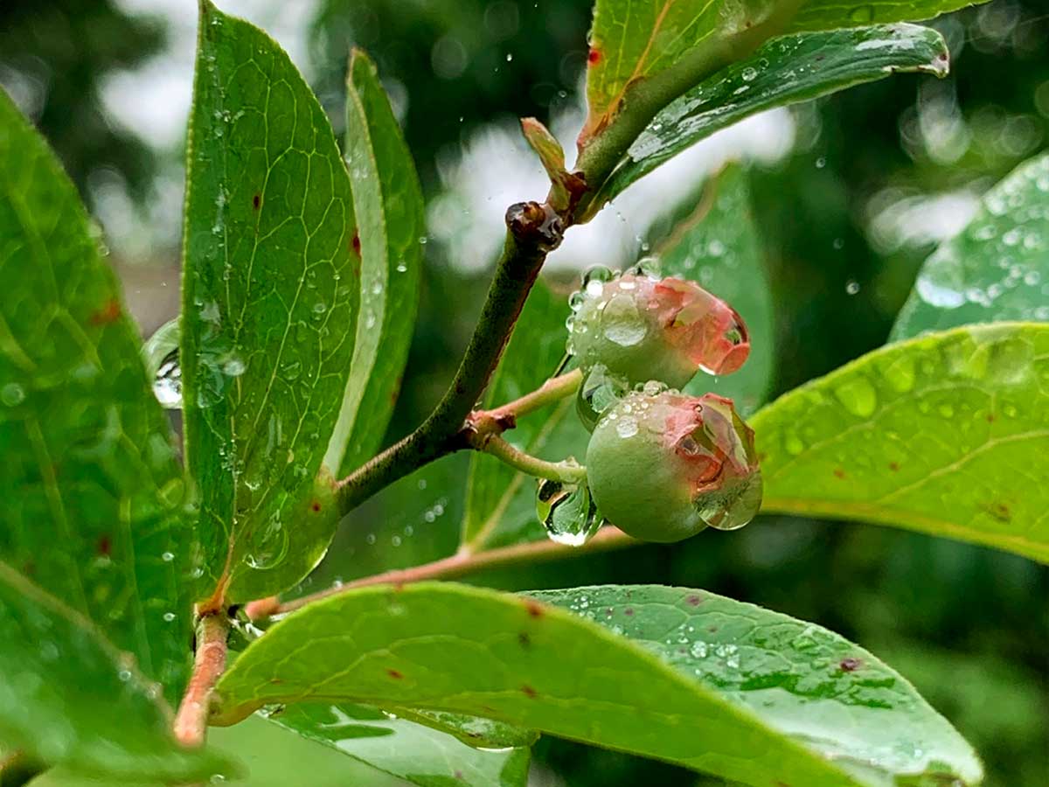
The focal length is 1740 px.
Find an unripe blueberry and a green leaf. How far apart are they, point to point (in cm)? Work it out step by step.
Unripe blueberry: at (672, 467), depth ≈ 8.3 cm
Green leaf: at (378, 264), depth ≈ 10.4 cm
Difference across the image ≈ 1.9 cm
Depth difference = 10.4 − 8.3 = 2.1 cm
Distance = √(difference across the image² + depth difference²) = √(1.9² + 2.1²) = 2.8 cm
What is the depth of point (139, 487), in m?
0.07
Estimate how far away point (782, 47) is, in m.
0.09
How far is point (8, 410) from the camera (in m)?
0.07
